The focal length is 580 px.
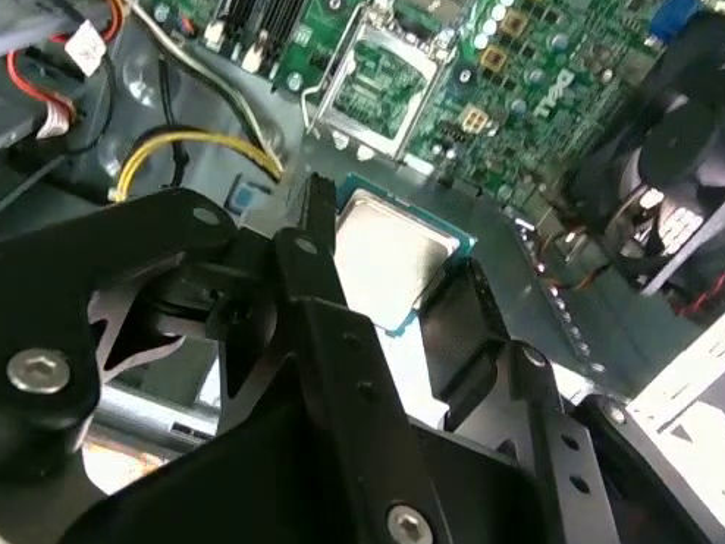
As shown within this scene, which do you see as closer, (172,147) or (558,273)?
(558,273)

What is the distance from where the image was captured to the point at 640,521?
10.1cm

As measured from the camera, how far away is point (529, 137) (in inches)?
12.67

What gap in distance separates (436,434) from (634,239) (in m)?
0.194

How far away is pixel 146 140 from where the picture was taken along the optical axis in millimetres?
263

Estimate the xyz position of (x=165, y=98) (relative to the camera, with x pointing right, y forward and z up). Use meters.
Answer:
(-0.108, 0.315, 0.094)

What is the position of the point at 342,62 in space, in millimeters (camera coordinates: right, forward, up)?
(-10, 291, 105)

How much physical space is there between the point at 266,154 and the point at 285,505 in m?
0.264

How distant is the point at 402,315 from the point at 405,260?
1.7cm

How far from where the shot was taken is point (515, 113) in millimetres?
311

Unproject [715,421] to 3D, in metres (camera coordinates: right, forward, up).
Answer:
(0.272, 0.449, -0.115)

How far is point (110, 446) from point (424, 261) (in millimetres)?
149

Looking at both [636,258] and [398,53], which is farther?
[398,53]

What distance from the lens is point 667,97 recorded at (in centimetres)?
25.0

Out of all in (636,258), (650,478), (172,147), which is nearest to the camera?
(650,478)

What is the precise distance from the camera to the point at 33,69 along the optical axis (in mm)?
295

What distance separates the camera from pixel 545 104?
0.312m

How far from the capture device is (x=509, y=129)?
12.57 inches

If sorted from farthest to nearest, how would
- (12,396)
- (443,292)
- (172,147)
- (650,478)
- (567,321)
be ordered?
(172,147), (567,321), (443,292), (650,478), (12,396)

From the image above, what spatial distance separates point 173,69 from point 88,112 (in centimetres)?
5.4

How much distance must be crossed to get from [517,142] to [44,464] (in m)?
0.302

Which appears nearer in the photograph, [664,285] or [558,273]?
[664,285]

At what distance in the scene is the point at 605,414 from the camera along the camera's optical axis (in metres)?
0.115
